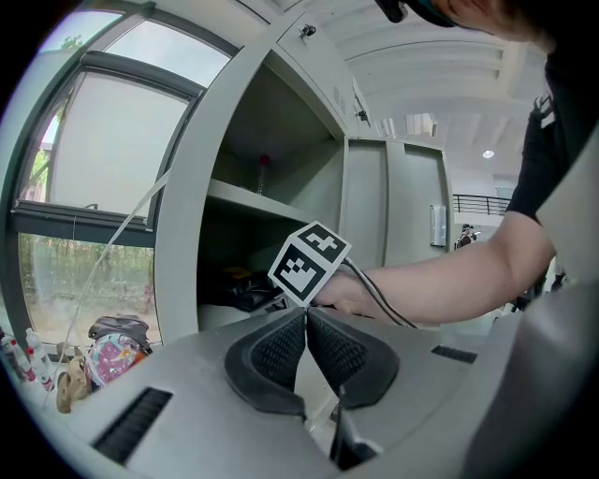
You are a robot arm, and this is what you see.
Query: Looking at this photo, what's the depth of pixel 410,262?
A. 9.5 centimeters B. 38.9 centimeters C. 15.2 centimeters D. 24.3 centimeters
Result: D. 24.3 centimeters
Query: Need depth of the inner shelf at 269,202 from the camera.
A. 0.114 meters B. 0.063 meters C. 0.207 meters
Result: C. 0.207 meters
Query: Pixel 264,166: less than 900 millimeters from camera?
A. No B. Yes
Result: B. Yes
